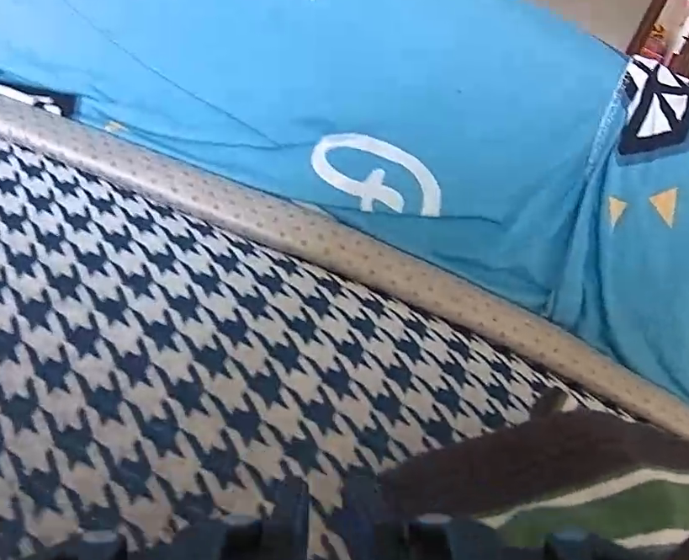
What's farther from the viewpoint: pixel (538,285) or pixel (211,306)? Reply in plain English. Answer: Looks like pixel (538,285).
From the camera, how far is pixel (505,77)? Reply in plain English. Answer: The camera is 33.5 centimeters from pixel (505,77).
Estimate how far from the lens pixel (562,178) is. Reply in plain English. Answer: 33.7 centimeters from the camera.
